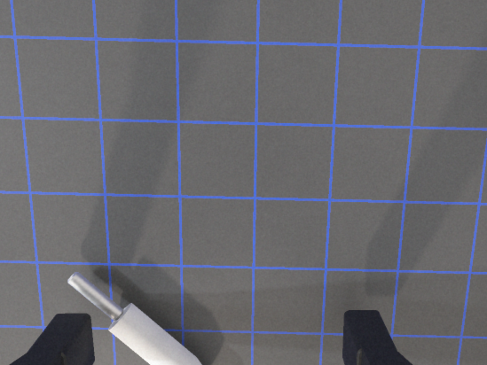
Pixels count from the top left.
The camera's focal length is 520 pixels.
How much more forward travel do the fingers need to be level with the surface at (461,267) in cm? Reply in plain English.

Moving straight along its axis, the tool tip reaches the level of the surface at (461,267) after 0.8 centimetres.

Could you tell me the side and height adjustment to line the gripper up with the surface at (461,267) in cm? Reply in plain English.

The gripper is lined up with the surface at (461,267) once it moves 7.0 centimetres to the right and 1.7 centimetres up.

to point at the plug how must the gripper move in left right and up down
Measure in cm. Reply in plain English.

The lateral and vertical move bringing the gripper in line with the plug is 2.0 centimetres to the left and 0.2 centimetres down.

